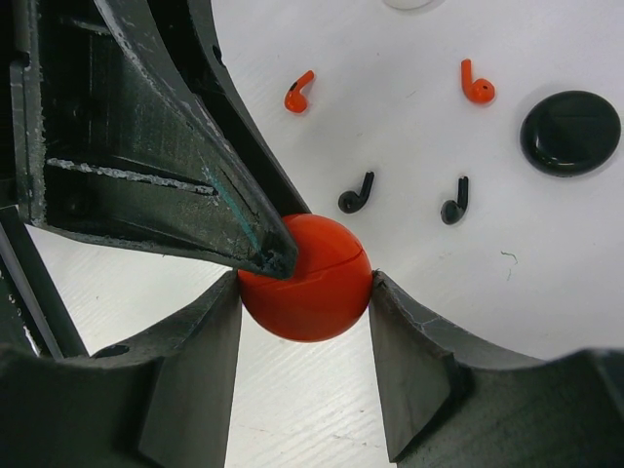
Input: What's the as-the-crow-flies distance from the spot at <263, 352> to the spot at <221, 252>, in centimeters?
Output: 16.7
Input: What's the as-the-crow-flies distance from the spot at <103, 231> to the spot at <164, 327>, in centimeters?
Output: 5.0
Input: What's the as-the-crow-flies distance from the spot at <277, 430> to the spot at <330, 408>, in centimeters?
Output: 4.2
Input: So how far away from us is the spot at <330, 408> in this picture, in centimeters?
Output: 25.4
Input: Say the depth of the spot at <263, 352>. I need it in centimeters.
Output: 27.0
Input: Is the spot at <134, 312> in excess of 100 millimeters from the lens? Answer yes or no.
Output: Yes.
